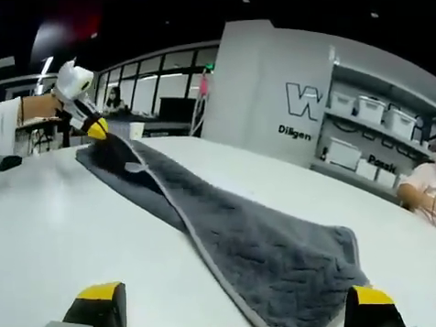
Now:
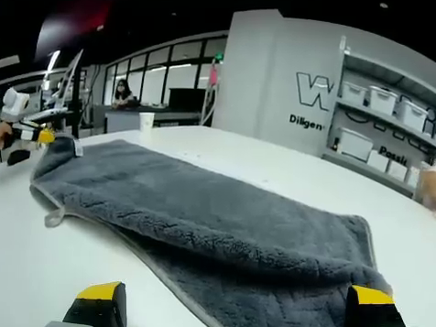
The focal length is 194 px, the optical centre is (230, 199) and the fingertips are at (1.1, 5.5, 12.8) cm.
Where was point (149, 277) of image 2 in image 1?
[147, 277]
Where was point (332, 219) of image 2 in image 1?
[318, 230]
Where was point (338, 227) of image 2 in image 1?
[324, 237]
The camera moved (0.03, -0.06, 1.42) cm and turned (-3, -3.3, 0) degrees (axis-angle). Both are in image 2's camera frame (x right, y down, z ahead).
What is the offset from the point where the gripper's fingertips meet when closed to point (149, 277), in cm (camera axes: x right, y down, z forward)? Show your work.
Match in image 1: (147, 277)
Lens distortion: too large to triangulate
Depth ≈ 15.5 cm
Right of the camera ≈ -7.4 cm
Down from the camera ≈ 7.1 cm
Offset = (right, down, depth) - fingertips = (-7.4, 7.1, 15.5) - (1.1, 5.5, 12.8) = (-8.5, 1.6, 2.7) cm
Would closing now pinch that exact spot? no
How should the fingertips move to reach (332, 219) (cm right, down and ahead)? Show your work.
Match in image 1: (318, 230)
Lens distortion: too large to triangulate
Depth ≈ 30.4 cm
Right of the camera ≈ 17.8 cm
Down from the camera ≈ 3.4 cm
Offset = (right, down, depth) - fingertips = (17.8, 3.4, 30.4) - (1.1, 5.5, 12.8) = (16.7, -2.1, 17.6) cm
Would closing now pinch that exact spot? no
